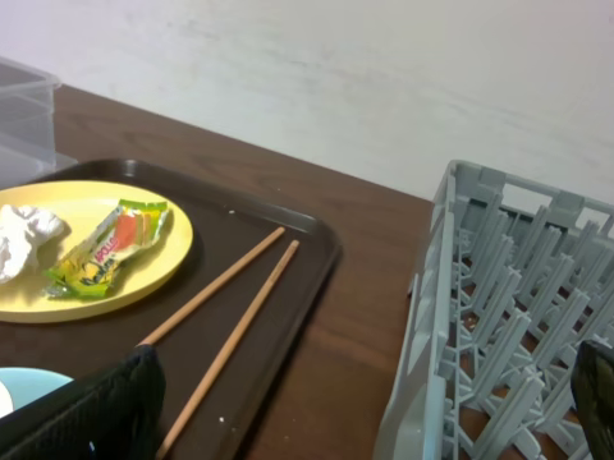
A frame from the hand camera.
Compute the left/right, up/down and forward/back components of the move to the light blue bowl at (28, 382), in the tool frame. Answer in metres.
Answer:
In the end effector's own frame, reaching the light blue bowl at (28, 382) takes a move of 0.159 metres to the left, 0.078 metres down and 0.075 metres forward.
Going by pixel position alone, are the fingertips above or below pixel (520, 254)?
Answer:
The fingertips appear below pixel (520, 254) in the camera image.
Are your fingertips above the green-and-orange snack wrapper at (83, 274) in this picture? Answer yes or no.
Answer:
No.
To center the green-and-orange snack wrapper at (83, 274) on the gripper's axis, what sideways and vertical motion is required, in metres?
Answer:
It's 0.212 metres to the left and 0.091 metres down.
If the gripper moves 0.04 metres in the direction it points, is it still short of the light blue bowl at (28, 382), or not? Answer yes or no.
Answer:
yes
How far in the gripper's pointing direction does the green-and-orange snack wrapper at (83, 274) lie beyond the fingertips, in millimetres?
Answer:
That'd be 198 millimetres.
